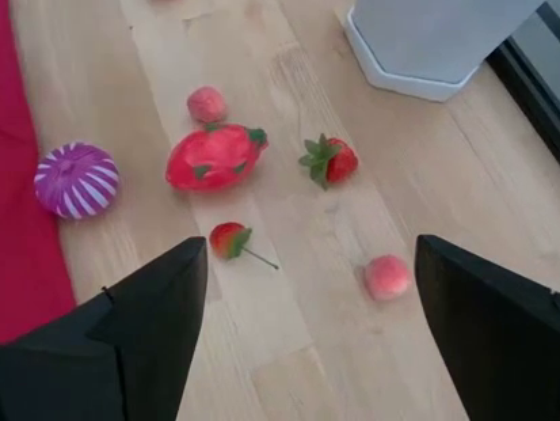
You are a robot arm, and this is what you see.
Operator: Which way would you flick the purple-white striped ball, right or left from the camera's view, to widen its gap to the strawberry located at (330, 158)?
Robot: Left
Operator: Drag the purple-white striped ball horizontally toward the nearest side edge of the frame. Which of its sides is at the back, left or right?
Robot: Right
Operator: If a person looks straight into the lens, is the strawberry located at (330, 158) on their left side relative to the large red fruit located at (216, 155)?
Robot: Yes
